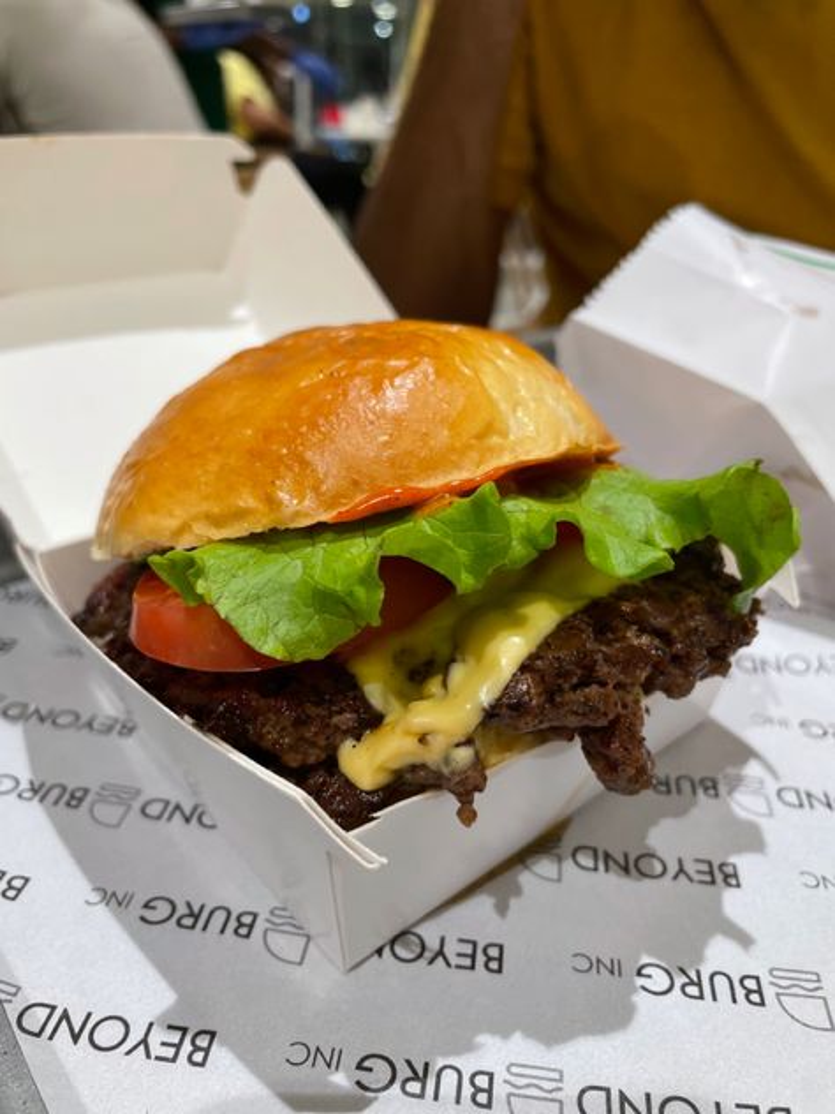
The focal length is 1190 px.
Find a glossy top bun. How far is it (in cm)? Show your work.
Position in the image: (342, 434)
Edges: (110, 483), (568, 385)
Apparent size = √((568 - 110)² + (483 - 385)²) = 468 px
Actual size ≈ 8.9 cm
Distance from the camera = focal length · actual size / apparent size = 1190 · 8.9 / 468 = 22.6 cm
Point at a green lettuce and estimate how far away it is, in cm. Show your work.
Position in the image: (472, 547)
Edges: (177, 589), (790, 505)
Apparent size = √((790 - 177)² + (589 - 505)²) = 619 px
Actual size ≈ 11.1 cm
Distance from the camera = focal length · actual size / apparent size = 1190 · 11.1 / 619 = 21.3 cm
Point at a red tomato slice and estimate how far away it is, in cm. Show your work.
Position in the image: (233, 653)
Edges: (131, 638), (451, 589)
Apparent size = √((451 - 131)² + (638 - 589)²) = 324 px
Actual size ≈ 6.0 cm
Distance from the camera = focal length · actual size / apparent size = 1190 · 6.0 / 324 = 22.0 cm
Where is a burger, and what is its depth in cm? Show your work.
Position in the image: (420, 564)
Edges: (97, 543), (758, 586)
Apparent size = √((758 - 97)² + (586 - 543)²) = 662 px
Actual size ≈ 12.3 cm
Distance from the camera = focal length · actual size / apparent size = 1190 · 12.3 / 662 = 22.1 cm
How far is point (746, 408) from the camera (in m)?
0.30
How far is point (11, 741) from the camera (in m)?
0.26
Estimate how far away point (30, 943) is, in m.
0.21
